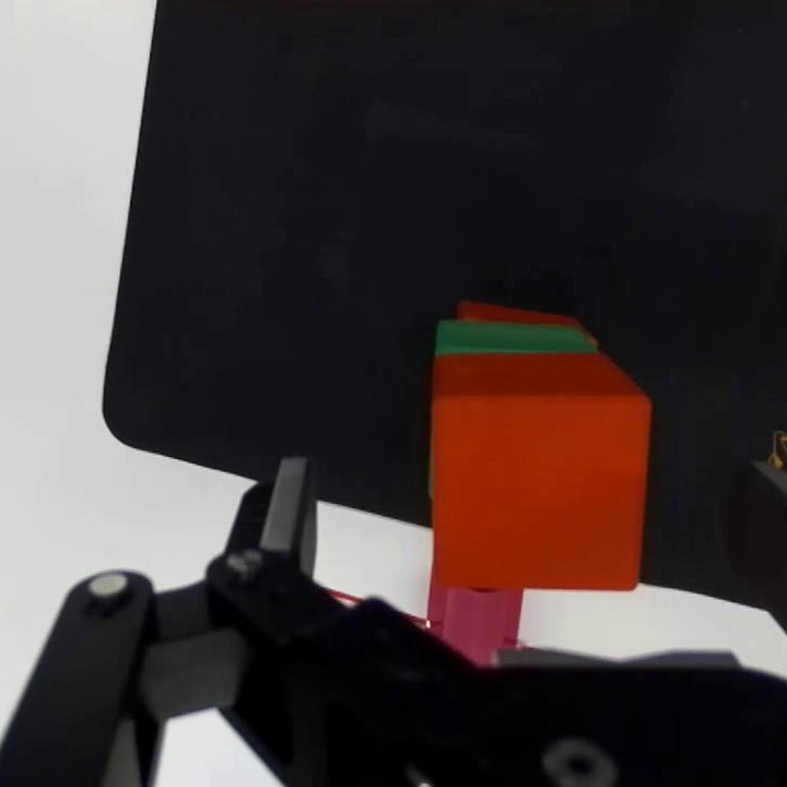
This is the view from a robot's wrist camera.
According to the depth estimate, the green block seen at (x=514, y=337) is 0.241m from the camera.
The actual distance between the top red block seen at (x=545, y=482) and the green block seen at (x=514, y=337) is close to 0.076m.
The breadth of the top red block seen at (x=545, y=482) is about 0.049m.
